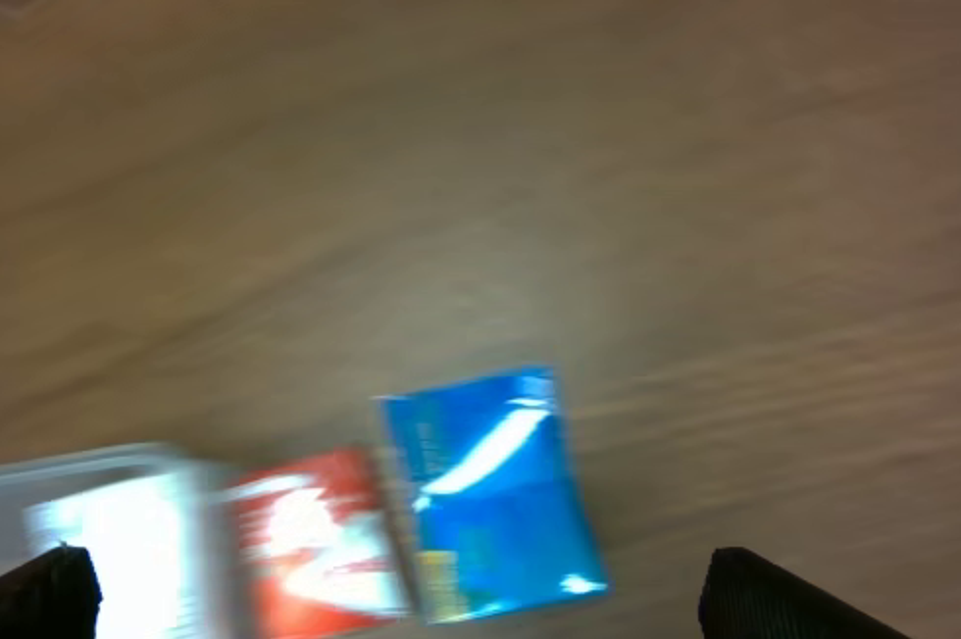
lateral correction for the blue box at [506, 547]: right
axial distance tip to the blue box (meters): 0.17
